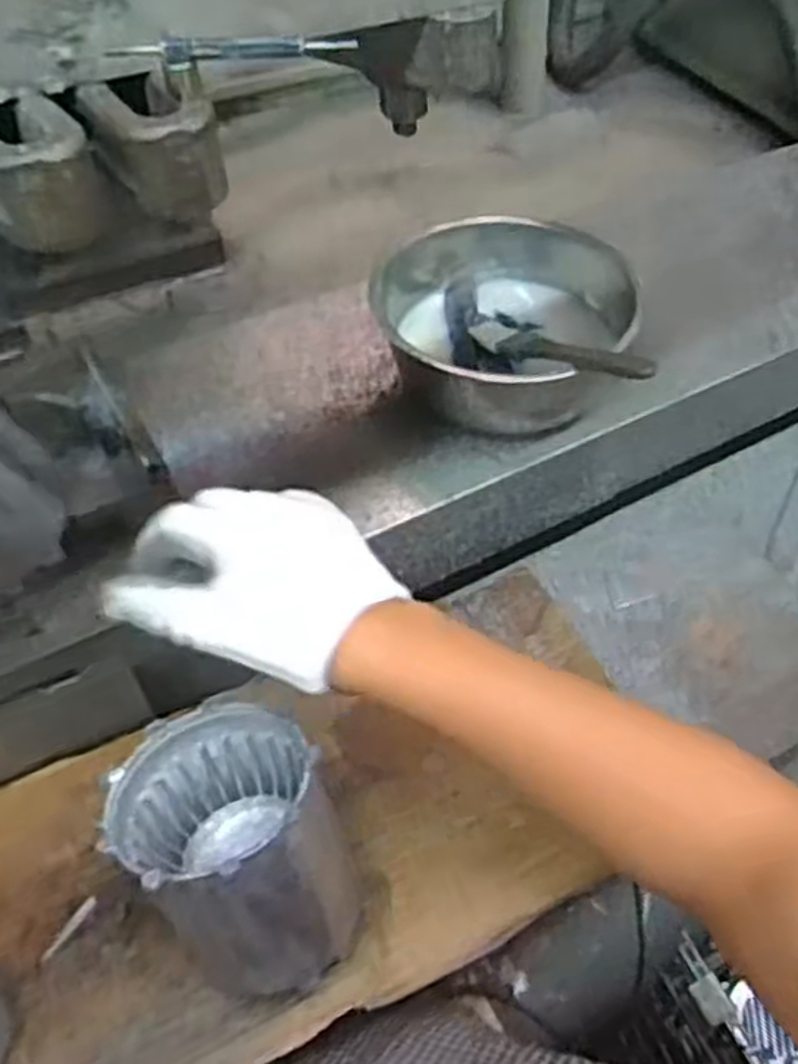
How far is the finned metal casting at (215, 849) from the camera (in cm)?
46.5
